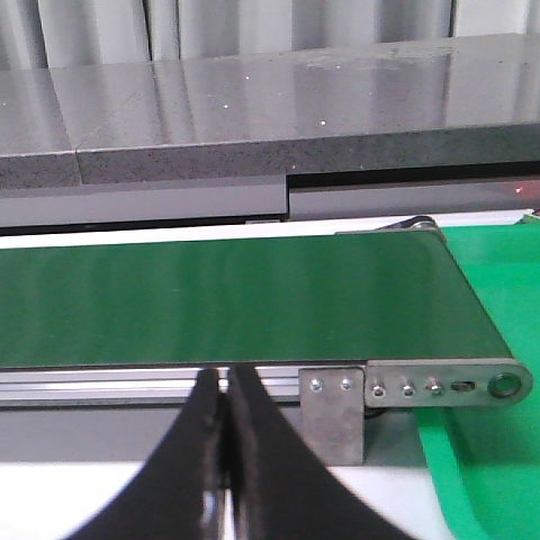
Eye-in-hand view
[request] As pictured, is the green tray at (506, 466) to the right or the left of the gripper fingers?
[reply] Right
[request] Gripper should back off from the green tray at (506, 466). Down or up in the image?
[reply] Up
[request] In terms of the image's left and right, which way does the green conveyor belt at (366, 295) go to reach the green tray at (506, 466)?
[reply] Right
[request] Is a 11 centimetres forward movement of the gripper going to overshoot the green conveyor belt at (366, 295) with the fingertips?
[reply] No
